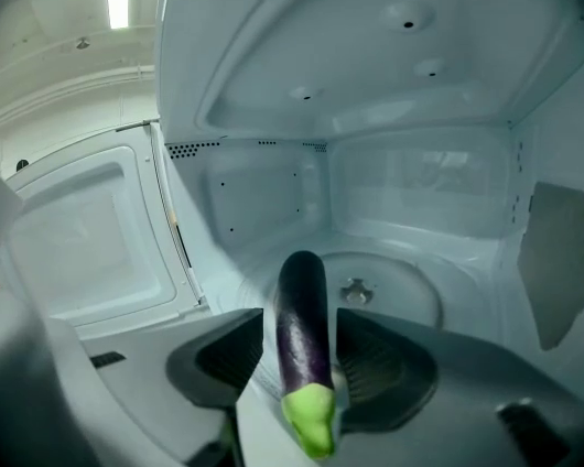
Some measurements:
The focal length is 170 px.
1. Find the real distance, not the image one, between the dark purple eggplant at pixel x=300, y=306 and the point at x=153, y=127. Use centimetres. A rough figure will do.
22 cm
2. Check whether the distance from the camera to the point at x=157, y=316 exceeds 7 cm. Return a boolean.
true
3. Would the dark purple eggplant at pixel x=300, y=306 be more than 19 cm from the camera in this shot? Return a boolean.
false
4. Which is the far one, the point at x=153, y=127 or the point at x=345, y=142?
the point at x=345, y=142
